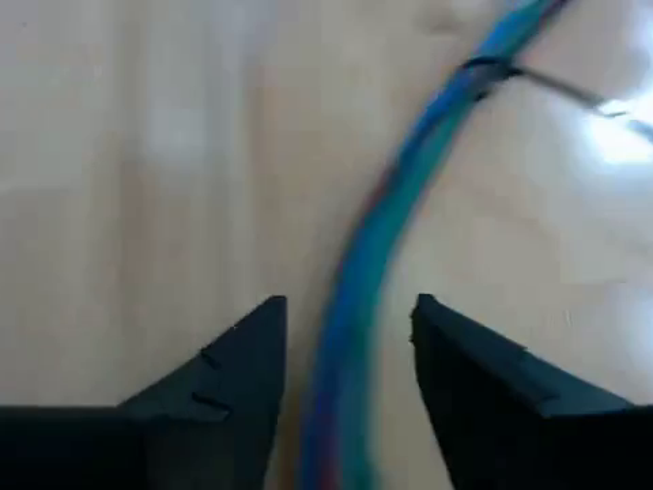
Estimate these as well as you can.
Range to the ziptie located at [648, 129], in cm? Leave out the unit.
16.1

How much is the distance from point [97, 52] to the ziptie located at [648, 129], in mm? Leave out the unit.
199

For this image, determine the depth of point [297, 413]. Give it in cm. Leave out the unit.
10.3

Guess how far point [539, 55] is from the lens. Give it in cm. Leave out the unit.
17.1

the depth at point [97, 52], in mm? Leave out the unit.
150

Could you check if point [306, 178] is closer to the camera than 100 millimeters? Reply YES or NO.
NO

